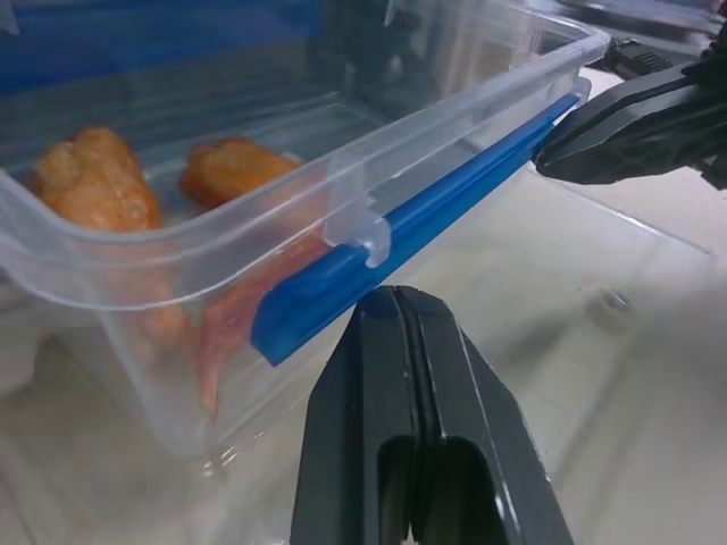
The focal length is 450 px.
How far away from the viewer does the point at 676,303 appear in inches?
8.79

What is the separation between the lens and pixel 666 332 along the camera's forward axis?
20.9cm

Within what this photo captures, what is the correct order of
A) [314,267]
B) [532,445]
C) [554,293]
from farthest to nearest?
[554,293], [314,267], [532,445]

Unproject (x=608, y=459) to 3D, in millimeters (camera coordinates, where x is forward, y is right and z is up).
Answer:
(159, 88, -67)

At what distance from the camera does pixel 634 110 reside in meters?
0.150

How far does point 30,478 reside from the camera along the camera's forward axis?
0.130 m

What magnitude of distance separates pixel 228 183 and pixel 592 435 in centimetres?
17.5

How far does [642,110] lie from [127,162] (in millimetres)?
187

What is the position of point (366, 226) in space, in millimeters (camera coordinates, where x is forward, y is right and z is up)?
(102, 1, 11)

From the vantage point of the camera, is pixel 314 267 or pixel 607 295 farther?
pixel 607 295

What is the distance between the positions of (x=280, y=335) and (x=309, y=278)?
0.013 metres

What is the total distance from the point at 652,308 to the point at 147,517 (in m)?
0.231

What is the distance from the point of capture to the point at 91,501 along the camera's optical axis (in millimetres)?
127

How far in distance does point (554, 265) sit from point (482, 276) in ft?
0.146

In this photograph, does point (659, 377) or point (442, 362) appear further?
point (659, 377)

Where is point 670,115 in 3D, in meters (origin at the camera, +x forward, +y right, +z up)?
(0.147, 0.102, 0.053)

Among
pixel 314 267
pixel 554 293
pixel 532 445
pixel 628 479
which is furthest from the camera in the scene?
pixel 554 293

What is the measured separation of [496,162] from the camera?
14.1 centimetres

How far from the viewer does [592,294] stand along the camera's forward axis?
221 millimetres

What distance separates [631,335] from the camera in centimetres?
20.4

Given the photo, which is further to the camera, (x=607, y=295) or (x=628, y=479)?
(x=607, y=295)

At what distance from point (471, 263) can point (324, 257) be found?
143 millimetres

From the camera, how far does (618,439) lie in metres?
0.165
